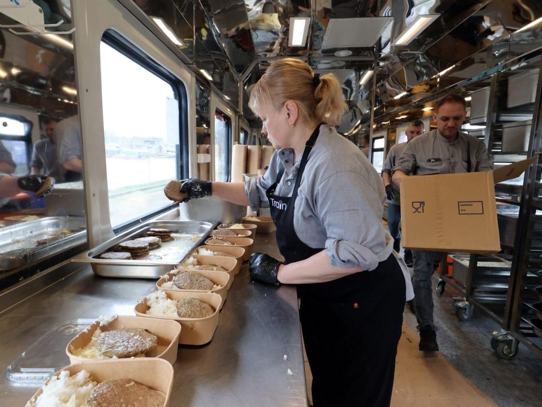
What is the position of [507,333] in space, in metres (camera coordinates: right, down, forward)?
(1.90, 1.04, 2.63)

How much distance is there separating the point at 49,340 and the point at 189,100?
2.59 m

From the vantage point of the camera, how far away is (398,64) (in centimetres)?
421

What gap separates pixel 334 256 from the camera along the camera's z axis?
3.46ft

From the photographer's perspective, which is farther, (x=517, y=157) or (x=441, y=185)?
(x=517, y=157)

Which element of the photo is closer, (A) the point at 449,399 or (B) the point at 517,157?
(A) the point at 449,399

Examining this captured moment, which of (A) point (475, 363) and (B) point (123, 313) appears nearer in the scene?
(B) point (123, 313)

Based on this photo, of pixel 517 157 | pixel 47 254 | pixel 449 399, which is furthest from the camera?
pixel 517 157

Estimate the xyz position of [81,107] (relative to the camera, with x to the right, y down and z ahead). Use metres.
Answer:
(-0.90, -0.45, 1.52)

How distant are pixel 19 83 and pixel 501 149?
343 cm

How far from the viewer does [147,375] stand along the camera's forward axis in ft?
2.25

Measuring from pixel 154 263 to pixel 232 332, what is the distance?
0.55 metres

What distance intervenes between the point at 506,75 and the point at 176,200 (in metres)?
2.93

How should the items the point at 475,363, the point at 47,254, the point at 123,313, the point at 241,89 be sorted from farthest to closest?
1. the point at 241,89
2. the point at 475,363
3. the point at 47,254
4. the point at 123,313

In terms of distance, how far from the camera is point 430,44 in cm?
354

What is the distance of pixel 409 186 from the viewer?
2.17 metres

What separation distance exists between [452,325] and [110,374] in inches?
130

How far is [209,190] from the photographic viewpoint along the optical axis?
190cm

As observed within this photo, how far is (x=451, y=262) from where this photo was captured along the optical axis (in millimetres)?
4022

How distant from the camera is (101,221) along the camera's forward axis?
172 centimetres

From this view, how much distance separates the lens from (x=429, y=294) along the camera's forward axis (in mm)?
2652

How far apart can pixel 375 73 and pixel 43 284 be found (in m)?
4.39

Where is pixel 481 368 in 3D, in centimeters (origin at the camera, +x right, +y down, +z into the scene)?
(161, 126, 250)
